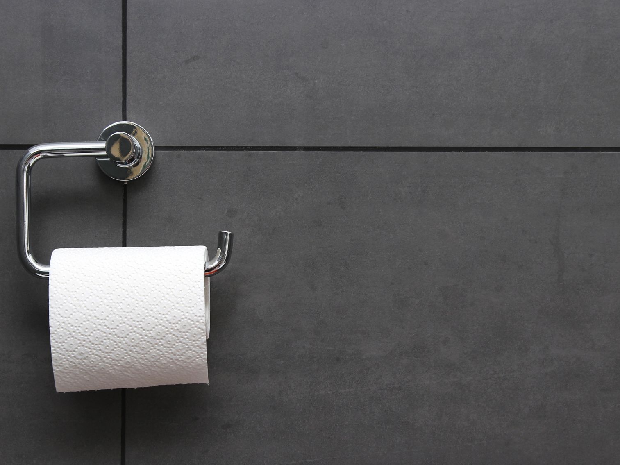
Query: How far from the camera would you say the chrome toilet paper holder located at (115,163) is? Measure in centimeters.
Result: 48.4
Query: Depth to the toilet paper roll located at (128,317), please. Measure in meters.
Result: 0.435
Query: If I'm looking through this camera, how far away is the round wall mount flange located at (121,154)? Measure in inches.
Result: 18.6
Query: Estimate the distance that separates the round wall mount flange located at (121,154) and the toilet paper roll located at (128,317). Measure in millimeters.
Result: 112
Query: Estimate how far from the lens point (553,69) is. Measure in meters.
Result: 0.509
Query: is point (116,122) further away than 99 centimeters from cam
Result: No.
